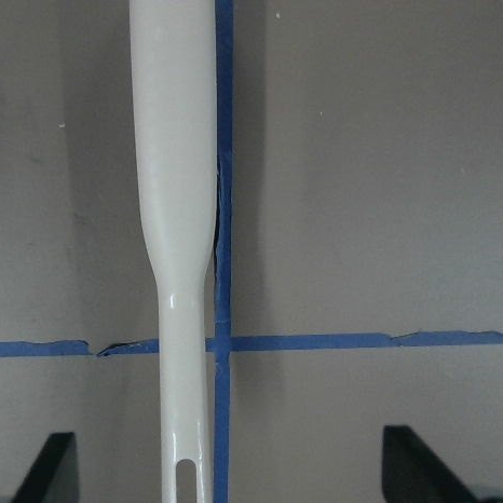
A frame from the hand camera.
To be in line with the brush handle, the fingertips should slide 20 millimeters to the left.
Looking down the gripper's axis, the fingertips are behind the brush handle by 81 millimeters.
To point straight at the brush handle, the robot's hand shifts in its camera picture up.
